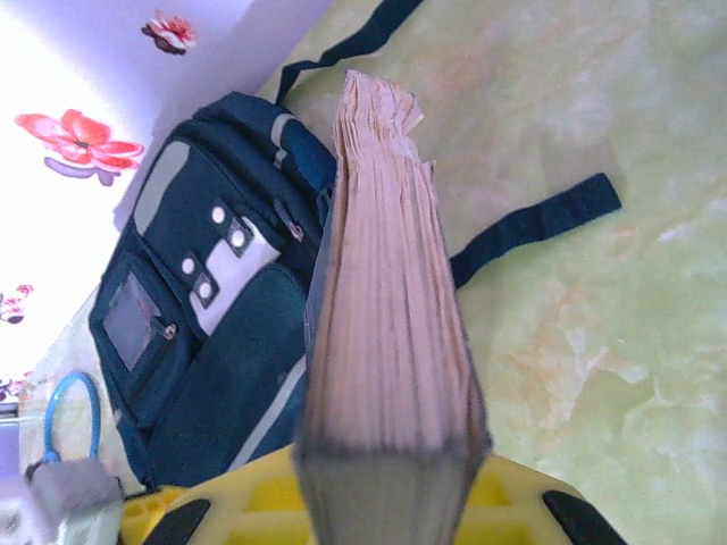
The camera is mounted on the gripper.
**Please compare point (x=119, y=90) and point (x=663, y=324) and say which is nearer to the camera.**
point (x=663, y=324)

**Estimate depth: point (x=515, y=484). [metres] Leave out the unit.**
0.065

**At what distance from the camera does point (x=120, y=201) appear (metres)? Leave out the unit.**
0.543

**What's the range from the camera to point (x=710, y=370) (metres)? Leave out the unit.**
0.214

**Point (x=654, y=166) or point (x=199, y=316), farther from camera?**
point (x=199, y=316)

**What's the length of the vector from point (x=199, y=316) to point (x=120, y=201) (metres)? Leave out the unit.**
0.262

